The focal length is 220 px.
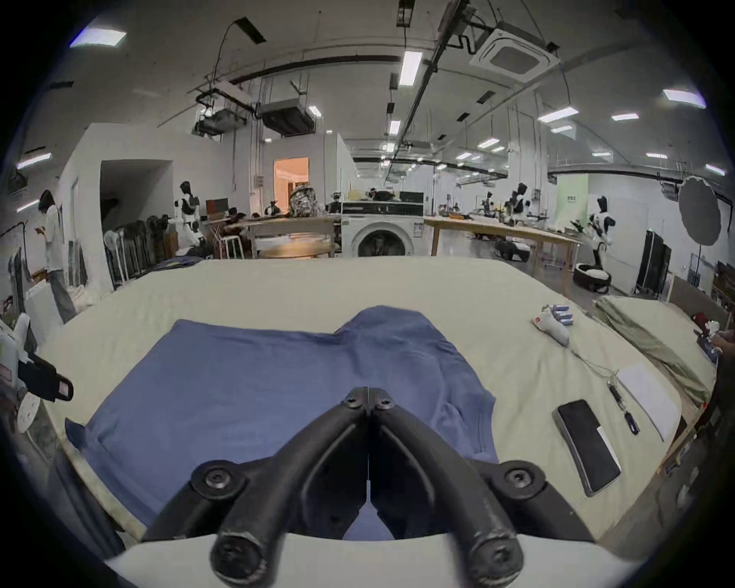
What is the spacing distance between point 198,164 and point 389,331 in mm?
6259

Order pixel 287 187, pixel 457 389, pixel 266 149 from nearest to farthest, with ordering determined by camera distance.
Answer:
pixel 457 389 < pixel 266 149 < pixel 287 187

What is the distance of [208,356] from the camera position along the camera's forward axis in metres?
0.34

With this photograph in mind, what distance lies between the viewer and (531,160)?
4293 mm

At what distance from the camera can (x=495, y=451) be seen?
190mm

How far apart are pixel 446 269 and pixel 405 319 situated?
21.19 inches

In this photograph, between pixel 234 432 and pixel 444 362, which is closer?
pixel 234 432

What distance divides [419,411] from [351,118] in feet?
31.67

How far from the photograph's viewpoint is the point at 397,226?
1.46 metres

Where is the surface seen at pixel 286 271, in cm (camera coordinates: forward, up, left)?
(85.5, 9.5, 33.6)

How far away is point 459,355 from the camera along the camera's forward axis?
35.4cm

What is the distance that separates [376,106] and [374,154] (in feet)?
6.70

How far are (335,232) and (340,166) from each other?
18.245 feet

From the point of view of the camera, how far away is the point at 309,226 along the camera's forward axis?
62.80 inches

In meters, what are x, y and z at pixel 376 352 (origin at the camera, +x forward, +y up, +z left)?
(0.363, -0.099, -0.016)

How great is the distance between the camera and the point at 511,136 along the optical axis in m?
4.44

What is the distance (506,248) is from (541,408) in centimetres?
419.6

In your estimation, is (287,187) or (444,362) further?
(287,187)

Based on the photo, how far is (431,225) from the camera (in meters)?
1.50

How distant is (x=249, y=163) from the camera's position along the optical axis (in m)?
4.74

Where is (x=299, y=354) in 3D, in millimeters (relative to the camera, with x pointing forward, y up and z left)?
(370, -109, 123)

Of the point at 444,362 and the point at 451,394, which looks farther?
the point at 444,362

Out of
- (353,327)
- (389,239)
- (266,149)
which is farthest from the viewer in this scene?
(266,149)
